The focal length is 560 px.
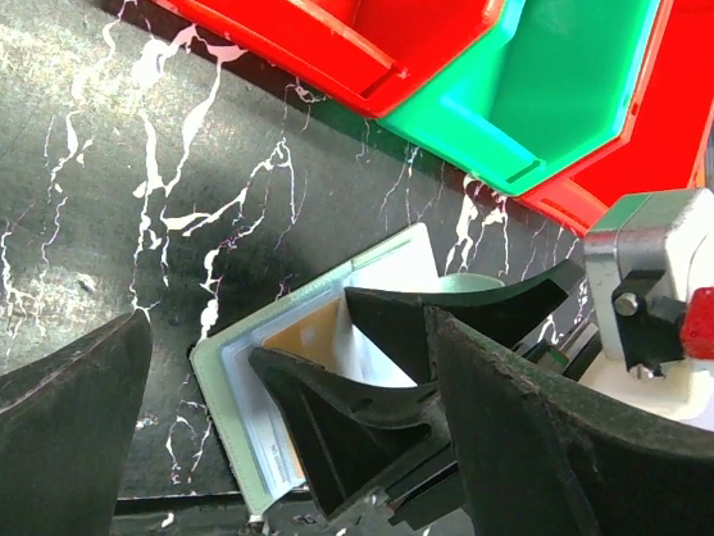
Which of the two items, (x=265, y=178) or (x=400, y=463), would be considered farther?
(x=265, y=178)

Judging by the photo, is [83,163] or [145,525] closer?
[83,163]

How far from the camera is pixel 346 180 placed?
28.9 cm

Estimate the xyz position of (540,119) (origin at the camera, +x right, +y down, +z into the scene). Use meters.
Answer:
(0.104, -0.085, 0.327)

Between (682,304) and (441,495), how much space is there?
0.104 m

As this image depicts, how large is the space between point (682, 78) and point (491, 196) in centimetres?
16.1

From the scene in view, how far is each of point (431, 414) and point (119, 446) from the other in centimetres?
8.9

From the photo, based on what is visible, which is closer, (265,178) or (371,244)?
(265,178)

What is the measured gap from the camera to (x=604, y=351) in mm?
163

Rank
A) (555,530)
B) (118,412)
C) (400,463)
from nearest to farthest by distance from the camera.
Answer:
(555,530)
(118,412)
(400,463)

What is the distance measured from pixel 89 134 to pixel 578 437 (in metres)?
0.192

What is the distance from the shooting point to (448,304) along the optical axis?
0.827ft

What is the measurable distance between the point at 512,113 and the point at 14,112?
267mm

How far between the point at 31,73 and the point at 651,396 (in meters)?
0.218

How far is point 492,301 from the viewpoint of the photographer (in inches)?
9.30

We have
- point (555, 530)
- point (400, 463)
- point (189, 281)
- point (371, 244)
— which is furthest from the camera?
point (371, 244)

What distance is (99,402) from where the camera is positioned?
4.33 inches

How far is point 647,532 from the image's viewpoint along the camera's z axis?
6.5cm

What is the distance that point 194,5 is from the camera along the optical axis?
184mm

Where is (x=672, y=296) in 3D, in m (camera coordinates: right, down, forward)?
(0.078, 0.007, 0.146)

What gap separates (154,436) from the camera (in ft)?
0.802

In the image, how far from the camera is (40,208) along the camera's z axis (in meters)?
0.192

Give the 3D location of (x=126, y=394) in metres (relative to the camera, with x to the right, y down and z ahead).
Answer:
(-0.055, 0.030, 0.128)
